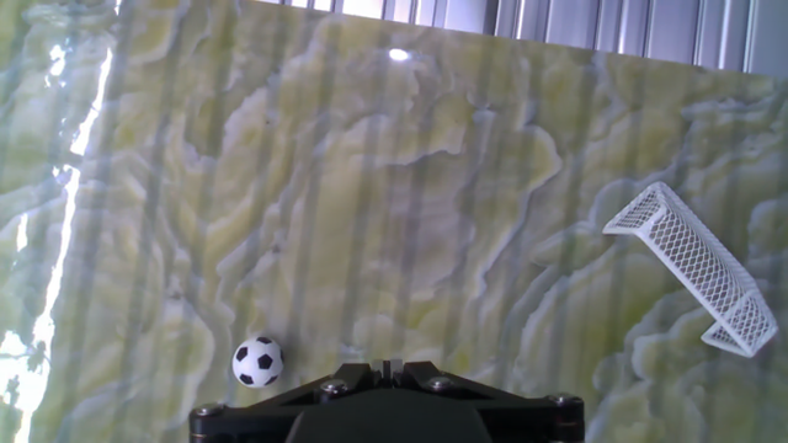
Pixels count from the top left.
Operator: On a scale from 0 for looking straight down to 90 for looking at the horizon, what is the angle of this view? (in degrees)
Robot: 2°
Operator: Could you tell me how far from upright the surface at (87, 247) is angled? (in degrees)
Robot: 90°
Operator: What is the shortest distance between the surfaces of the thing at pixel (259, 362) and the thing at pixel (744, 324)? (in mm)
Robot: 248 millimetres
